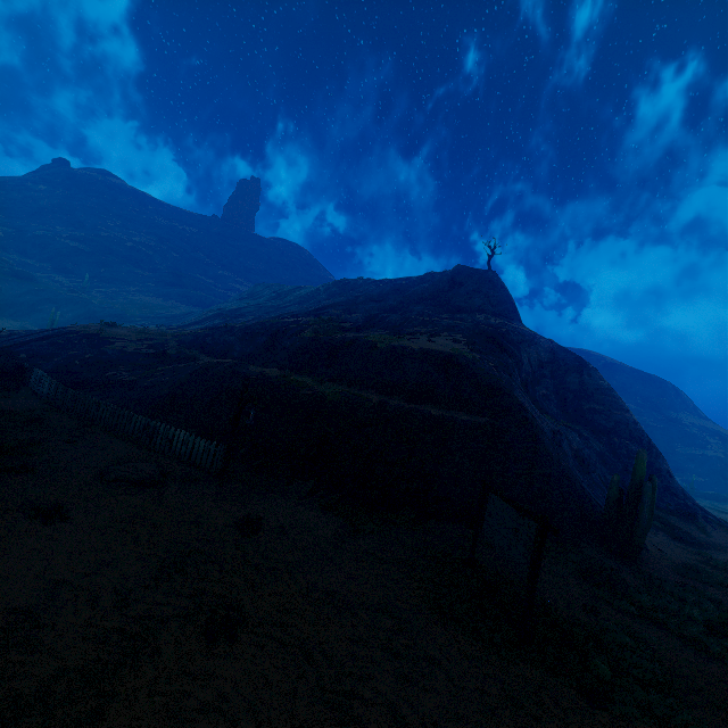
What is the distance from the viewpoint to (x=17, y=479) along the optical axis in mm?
8383

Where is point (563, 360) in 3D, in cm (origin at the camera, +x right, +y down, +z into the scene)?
(1760, -35, 3209)

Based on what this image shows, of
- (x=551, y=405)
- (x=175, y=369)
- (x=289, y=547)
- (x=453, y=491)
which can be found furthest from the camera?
(x=551, y=405)

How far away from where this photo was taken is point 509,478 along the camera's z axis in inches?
558

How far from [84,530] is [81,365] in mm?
21272

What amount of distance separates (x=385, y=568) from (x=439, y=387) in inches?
396

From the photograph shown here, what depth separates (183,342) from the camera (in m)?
29.6

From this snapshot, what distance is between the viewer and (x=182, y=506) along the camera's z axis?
8594 millimetres

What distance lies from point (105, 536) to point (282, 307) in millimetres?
48085

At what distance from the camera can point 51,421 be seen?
13.9 m

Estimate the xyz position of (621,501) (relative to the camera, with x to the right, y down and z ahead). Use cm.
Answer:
(1027, 546, 1451)

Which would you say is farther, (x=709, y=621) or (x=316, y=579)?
(x=709, y=621)

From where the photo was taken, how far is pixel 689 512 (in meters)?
24.4

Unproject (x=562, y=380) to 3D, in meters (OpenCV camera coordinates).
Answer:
(16.92, 1.41, 31.03)

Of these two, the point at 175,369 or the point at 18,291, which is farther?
the point at 18,291

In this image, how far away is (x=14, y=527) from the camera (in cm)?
649

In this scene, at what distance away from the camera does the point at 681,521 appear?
22734mm

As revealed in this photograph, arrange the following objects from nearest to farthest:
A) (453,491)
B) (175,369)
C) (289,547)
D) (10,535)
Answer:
(10,535) < (289,547) < (453,491) < (175,369)

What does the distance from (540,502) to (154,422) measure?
1474 cm

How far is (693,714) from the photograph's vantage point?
5.77 m

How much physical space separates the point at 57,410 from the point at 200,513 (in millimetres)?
11401

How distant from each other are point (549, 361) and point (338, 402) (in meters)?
23.5
